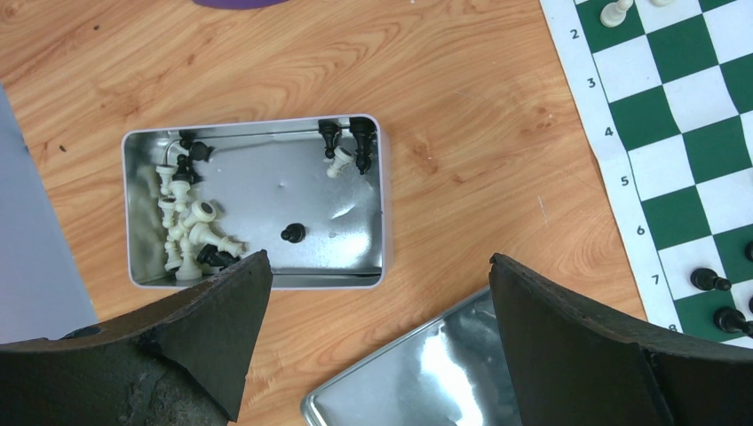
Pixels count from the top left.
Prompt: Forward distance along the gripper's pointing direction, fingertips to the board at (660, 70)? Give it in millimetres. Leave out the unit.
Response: 166

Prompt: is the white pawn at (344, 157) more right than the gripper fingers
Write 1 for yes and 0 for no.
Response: 0

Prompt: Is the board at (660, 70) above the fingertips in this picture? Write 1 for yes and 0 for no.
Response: 1

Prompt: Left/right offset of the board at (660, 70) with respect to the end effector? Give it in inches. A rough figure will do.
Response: right: 8

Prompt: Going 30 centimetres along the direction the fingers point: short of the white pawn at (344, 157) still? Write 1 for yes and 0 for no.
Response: 0

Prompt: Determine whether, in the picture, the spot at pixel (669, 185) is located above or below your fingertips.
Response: above

